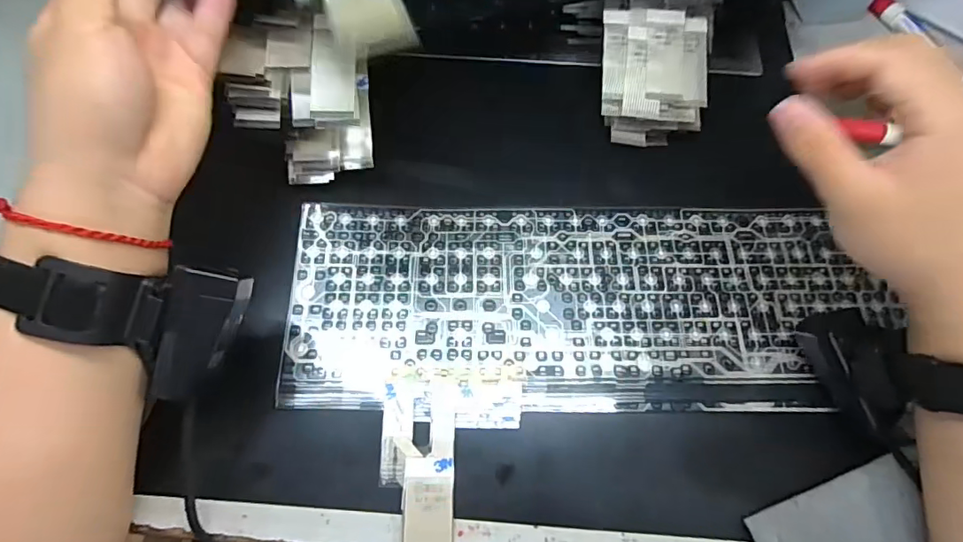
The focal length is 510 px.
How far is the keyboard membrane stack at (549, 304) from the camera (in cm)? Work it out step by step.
Endpoints: (287, 316), (902, 320)
True size: about 40.4 cm
Size in the image = sqrt((902 - 287)^2 + (320 - 316)^2) = 615 px
Depth = focal length * true size / size in the image = 510 * 40.4 / 615 = 33.5 cm
